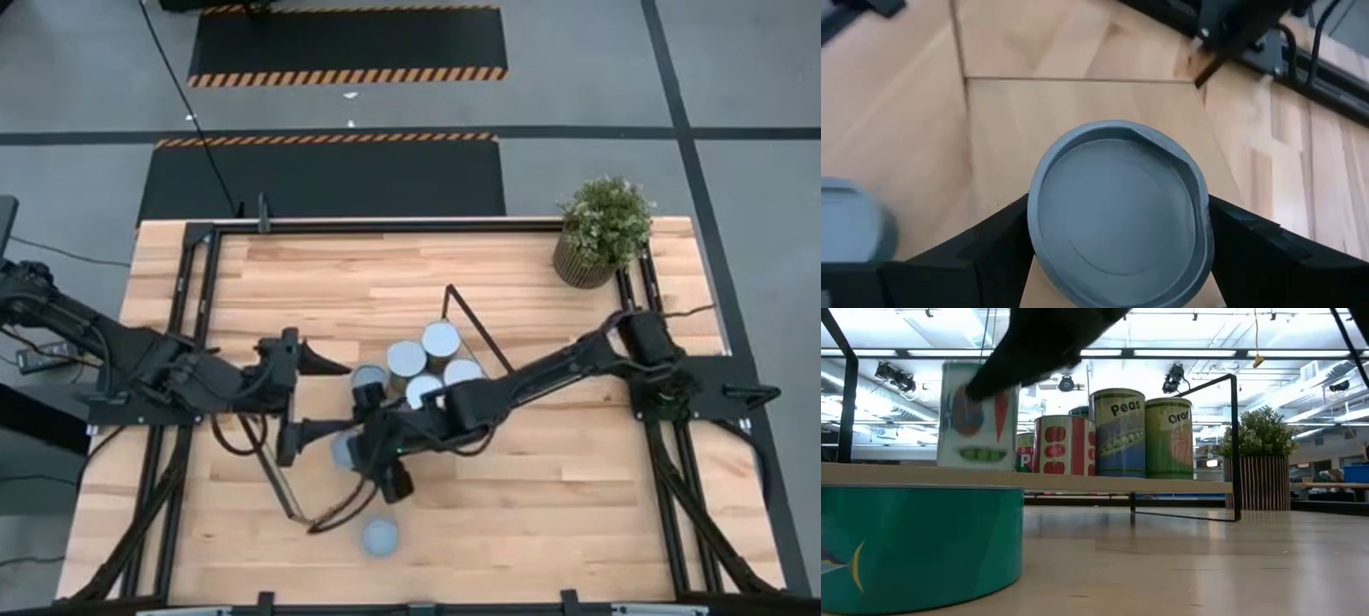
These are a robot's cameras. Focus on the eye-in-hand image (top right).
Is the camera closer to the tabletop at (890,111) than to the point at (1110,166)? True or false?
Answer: False.
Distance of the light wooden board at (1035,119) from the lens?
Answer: It's roughly 7.5 inches from the lens.
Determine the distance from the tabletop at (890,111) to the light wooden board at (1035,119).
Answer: I'd say 4.7 inches.
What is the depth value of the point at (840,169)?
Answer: Approximately 7.3 inches.
